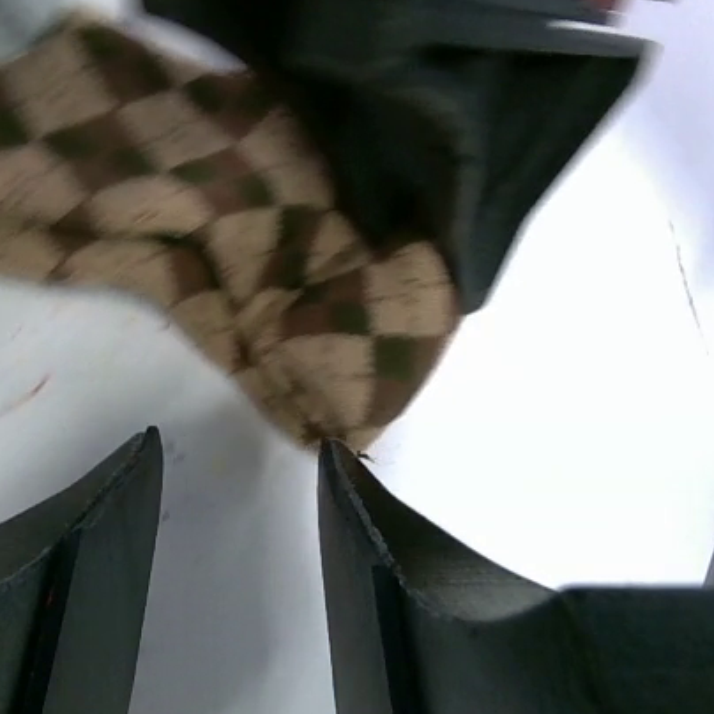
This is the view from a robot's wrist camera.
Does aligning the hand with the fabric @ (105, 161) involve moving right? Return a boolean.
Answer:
False
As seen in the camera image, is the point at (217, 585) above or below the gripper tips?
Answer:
Below
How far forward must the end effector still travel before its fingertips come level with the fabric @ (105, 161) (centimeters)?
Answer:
6.5
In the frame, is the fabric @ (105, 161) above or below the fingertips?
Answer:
Above
